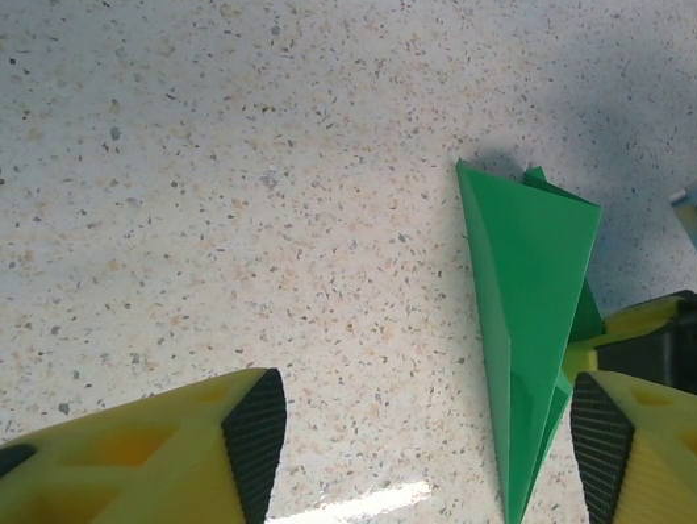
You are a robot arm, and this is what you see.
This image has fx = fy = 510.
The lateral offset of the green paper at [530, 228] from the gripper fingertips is 50 millimeters right.
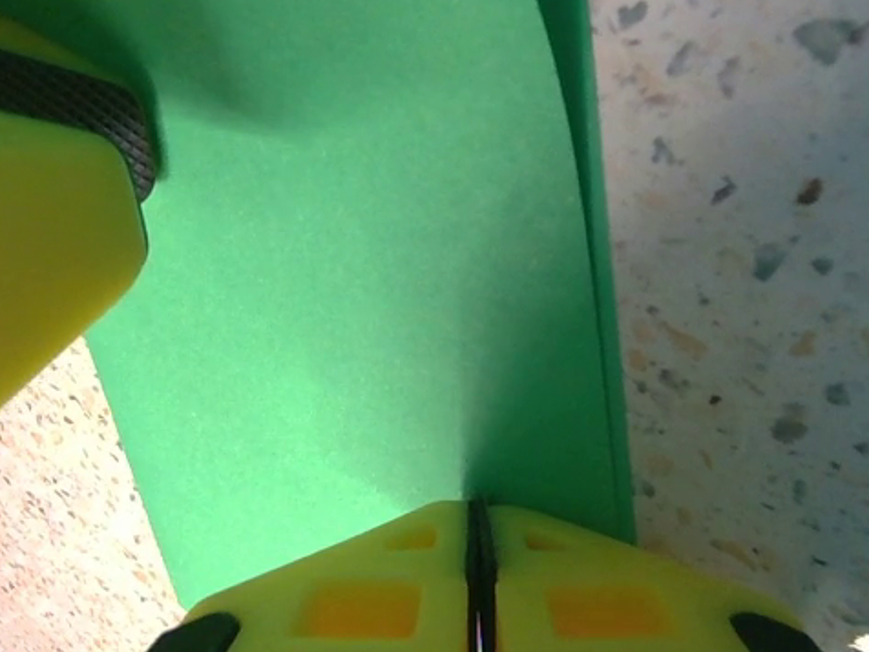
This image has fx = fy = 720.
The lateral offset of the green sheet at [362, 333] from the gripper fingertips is 15 millimeters left.
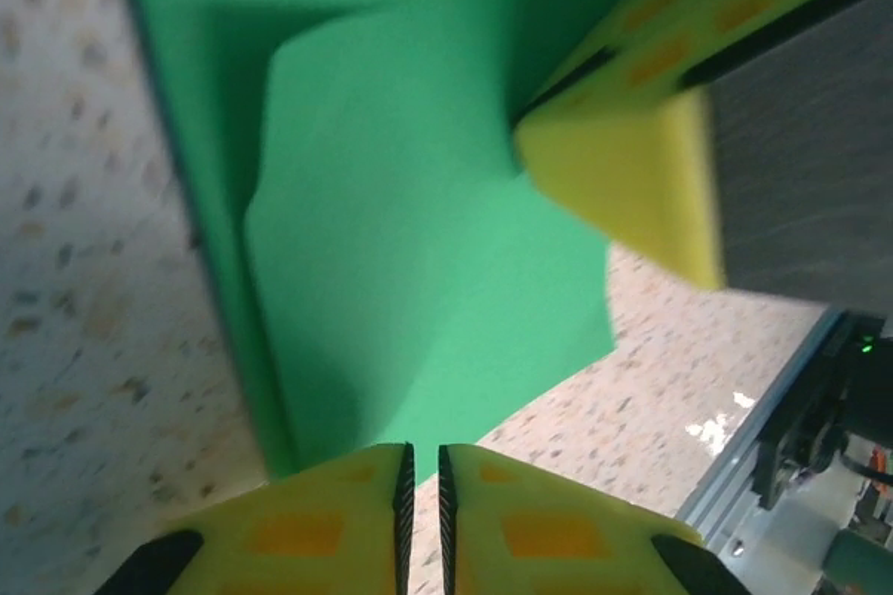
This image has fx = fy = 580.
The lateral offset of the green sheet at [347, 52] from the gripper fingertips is 11 millimeters left.
